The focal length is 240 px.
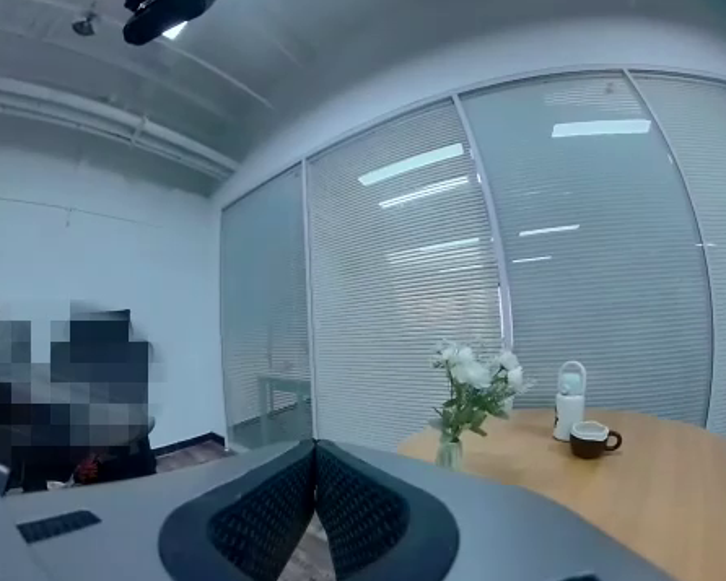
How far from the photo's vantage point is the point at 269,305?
1.742 meters

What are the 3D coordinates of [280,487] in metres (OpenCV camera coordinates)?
(-0.025, 0.065, 0.063)

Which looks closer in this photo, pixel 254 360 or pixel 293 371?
pixel 293 371

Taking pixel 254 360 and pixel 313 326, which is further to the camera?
pixel 254 360

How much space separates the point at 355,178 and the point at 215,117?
7.114 ft

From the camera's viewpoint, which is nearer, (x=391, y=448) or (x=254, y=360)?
(x=391, y=448)

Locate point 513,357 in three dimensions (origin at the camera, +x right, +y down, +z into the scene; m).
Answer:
(0.275, 0.112, 0.410)

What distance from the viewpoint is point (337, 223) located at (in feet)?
5.041

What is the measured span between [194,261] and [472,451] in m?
2.540

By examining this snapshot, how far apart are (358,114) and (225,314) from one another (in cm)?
194.3

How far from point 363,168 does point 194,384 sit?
7.365 feet

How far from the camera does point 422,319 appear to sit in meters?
1.225

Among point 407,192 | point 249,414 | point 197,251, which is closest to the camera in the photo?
point 407,192

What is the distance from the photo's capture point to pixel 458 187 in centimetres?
122.7

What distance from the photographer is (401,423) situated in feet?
3.877

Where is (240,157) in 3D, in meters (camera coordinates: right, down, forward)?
(-1.182, -1.391, 2.172)

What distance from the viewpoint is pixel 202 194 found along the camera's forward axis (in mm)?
2250

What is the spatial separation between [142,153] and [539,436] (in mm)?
3365

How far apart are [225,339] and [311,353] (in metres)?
1.029

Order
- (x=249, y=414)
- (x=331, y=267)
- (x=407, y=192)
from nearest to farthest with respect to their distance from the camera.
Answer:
(x=407, y=192) < (x=331, y=267) < (x=249, y=414)

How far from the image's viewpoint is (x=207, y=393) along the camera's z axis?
188.1 cm

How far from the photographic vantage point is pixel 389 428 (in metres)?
1.203

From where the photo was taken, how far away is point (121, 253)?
1.467 meters
